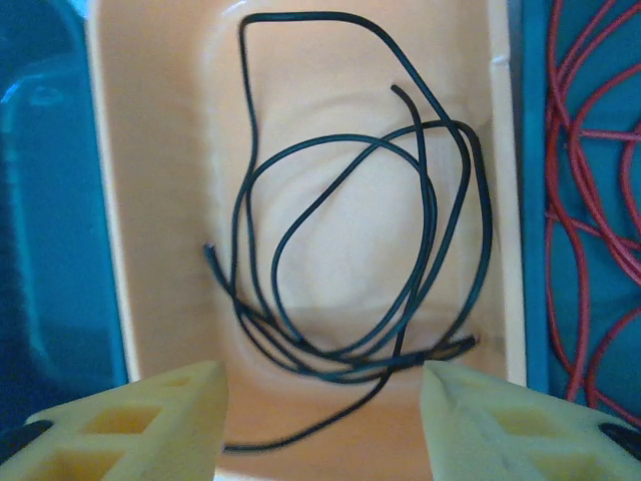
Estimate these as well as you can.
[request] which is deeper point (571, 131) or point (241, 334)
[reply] Point (241, 334).
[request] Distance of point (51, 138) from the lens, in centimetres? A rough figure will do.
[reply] 26 cm.
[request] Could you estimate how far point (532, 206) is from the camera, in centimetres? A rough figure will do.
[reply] 12 cm.
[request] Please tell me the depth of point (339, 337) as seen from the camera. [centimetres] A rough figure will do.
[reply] 21 cm.
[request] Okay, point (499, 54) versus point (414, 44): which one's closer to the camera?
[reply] Point (499, 54).
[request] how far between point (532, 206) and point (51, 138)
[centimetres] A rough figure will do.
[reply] 29 cm.
